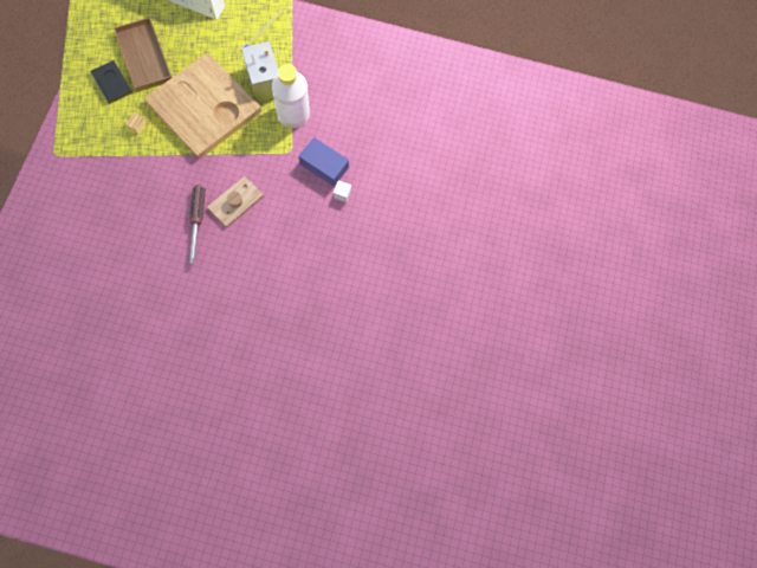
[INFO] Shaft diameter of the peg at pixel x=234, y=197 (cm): 2.5 cm
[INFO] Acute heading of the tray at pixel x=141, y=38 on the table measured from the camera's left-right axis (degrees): 68°
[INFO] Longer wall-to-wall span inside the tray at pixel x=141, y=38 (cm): 13.2 cm
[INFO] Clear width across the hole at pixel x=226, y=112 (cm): 4.6 cm
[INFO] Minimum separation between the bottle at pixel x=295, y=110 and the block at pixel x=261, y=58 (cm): 1.2 cm
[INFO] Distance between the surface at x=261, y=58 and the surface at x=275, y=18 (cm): 13.5 cm
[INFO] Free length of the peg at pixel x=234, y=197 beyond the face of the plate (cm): 1.6 cm
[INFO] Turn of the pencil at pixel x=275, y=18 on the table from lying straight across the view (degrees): 52°
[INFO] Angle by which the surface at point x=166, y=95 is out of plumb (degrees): 90°
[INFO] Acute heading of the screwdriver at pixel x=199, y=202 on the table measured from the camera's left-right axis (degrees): 89°
